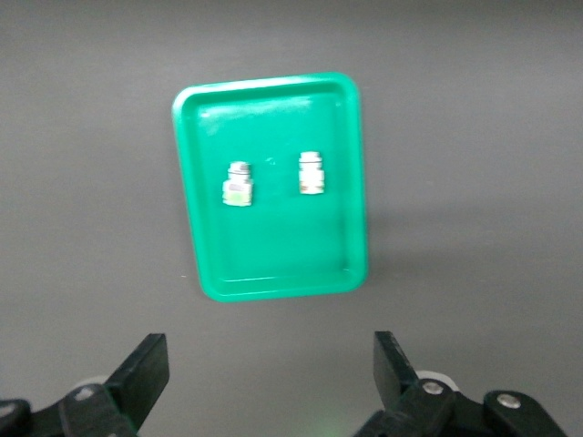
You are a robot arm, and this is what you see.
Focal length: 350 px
From the lens, the green tray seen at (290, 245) is about fifty-seven centimetres away.
